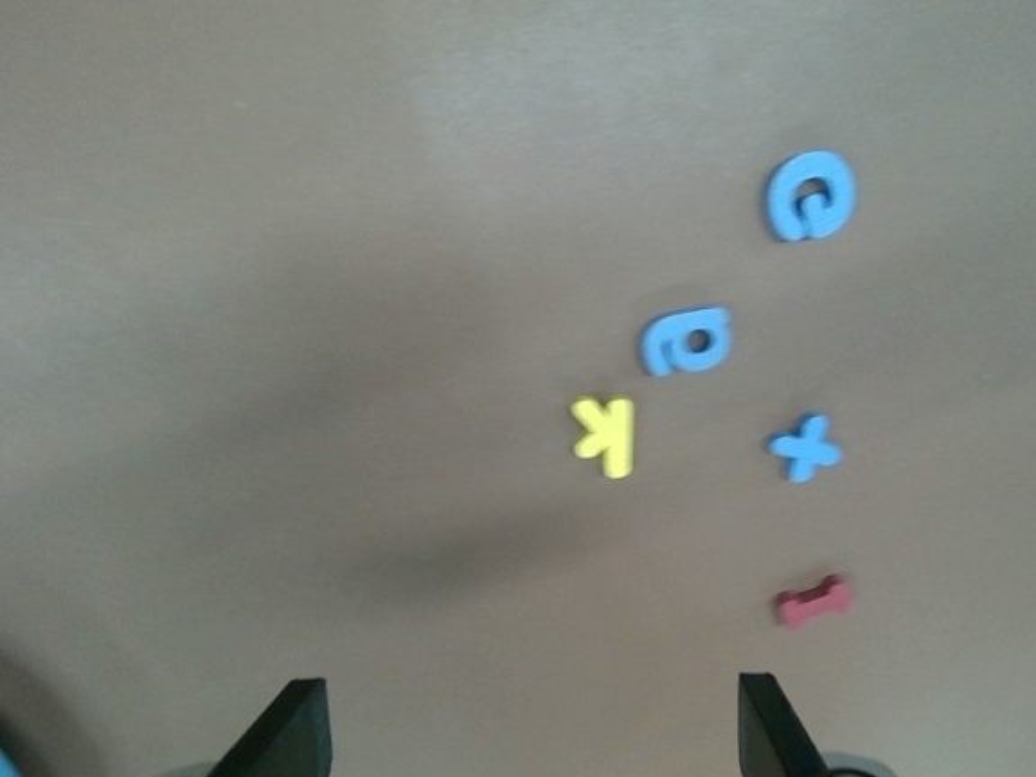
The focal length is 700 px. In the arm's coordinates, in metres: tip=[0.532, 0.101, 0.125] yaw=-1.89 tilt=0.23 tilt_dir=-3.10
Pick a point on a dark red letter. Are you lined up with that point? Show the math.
Dark red letter: pixel (810, 601)
Where the gripper would land: (522, 475)
Gap right in the image ~ 0.130 m
Gap up in the image ~ -0.068 m
Image right, in the arm's axes = (cos(yaw), sin(yaw)) = (cos(-1.89), sin(-1.89)) = (-0.314, -0.949)
Image up, in the arm's axes = (-sin(yaw), cos(yaw)) = (0.949, -0.314)
Move = gap right * image right + gap up * image up = 0.130 * (-0.314, -0.949) + (-0.068) * (0.949, -0.314) = (-0.105, -0.102) m
Goal = tip + move = (0.532, 0.101) + (-0.105, -0.102) = (0.427, -0.001) m
Length of the move = sqrt((-0.105)**2 + (-0.102)**2) = 0.146 m
Lined up (within 0.02 m)? 0.146 >= 0.02, so no
